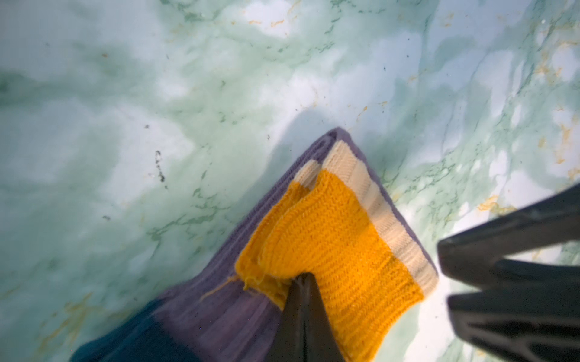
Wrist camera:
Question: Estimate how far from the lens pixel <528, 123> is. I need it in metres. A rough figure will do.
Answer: 0.15 m.

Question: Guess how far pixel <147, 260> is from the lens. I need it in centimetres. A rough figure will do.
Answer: 8 cm.

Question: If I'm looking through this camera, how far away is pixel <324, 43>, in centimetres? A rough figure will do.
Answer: 10 cm.

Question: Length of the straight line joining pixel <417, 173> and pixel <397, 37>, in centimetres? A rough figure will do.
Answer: 7 cm.

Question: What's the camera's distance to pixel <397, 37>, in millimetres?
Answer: 115 mm.

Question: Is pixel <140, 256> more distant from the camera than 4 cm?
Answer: Yes.

